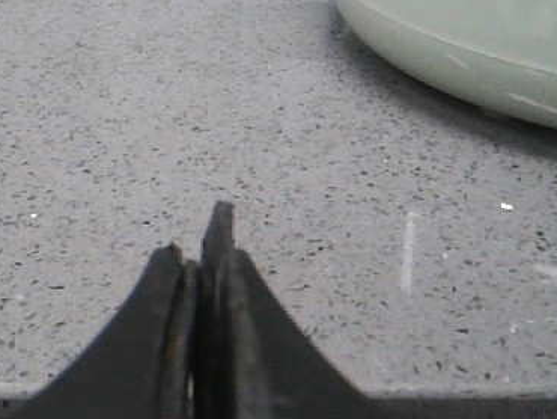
does pixel (279, 376) exceed 190 millimetres in distance from the camera
Answer: no
Estimate the distance between the camera and pixel (149, 95). I need it in millimeters. Digits only.
Answer: 306
Is pixel (38, 143) at less than 200 millimetres from the camera?
Answer: no
Is pixel (119, 365) at less than 60 millimetres from the camera?
Answer: no
What's the depth of pixel (18, 249) in this frame in millimeters? Digits only.
Answer: 217
